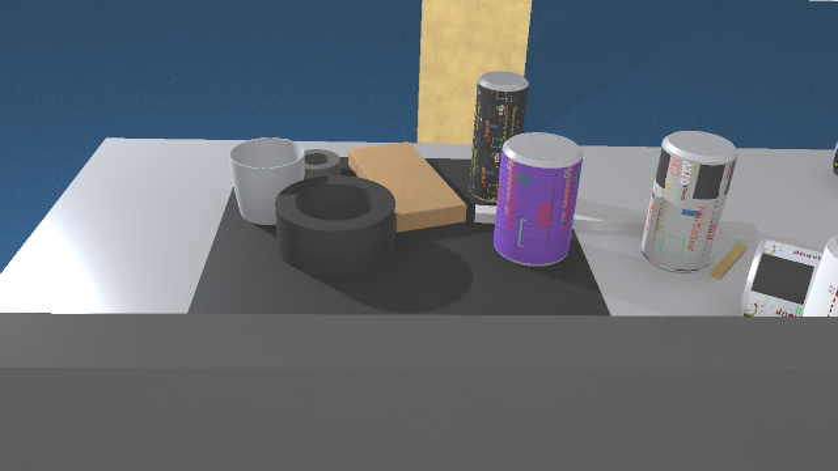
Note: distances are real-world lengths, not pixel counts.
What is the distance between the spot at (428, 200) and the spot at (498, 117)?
11.2 centimetres
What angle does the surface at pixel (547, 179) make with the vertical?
0 deg
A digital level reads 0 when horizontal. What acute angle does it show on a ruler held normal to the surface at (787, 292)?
27 deg
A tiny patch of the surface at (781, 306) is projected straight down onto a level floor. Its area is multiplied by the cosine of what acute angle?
84 deg
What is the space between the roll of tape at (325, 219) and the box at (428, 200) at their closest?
0.7 centimetres
